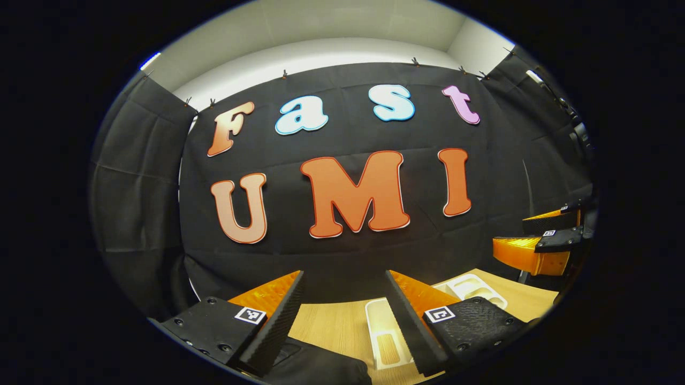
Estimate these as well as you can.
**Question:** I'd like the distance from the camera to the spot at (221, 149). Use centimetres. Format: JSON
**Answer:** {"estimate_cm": 65.2}

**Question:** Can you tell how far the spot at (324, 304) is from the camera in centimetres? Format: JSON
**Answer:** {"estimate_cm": 62.3}

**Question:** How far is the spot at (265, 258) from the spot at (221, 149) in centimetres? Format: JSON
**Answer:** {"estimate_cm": 61.1}

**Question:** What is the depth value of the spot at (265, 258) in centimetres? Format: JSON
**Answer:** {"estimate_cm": 63.1}

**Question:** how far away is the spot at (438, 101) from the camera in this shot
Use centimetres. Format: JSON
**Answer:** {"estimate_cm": 58.6}

